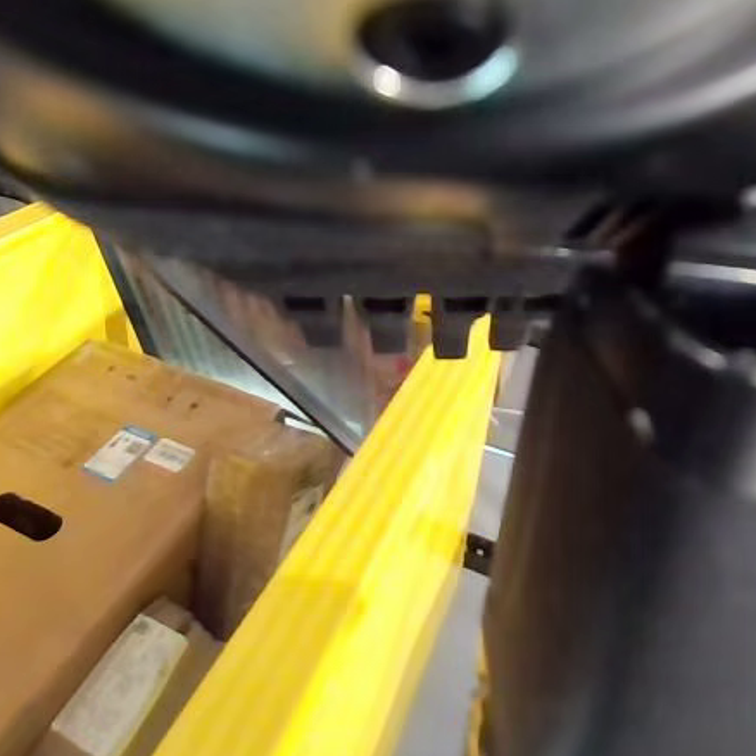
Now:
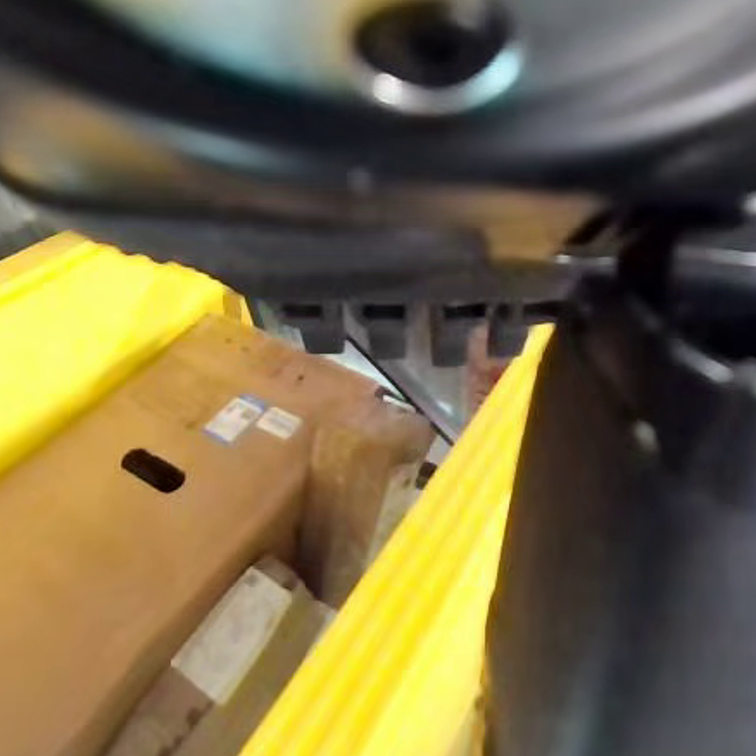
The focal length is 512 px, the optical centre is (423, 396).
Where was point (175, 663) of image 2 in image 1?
[55, 726]
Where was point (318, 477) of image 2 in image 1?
[214, 510]
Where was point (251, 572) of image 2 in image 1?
[140, 618]
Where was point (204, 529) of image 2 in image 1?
[85, 576]
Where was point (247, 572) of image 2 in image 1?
[136, 619]
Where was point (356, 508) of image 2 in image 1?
[256, 539]
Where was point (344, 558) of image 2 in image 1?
[245, 592]
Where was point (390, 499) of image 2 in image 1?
[293, 526]
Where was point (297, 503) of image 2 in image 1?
[192, 539]
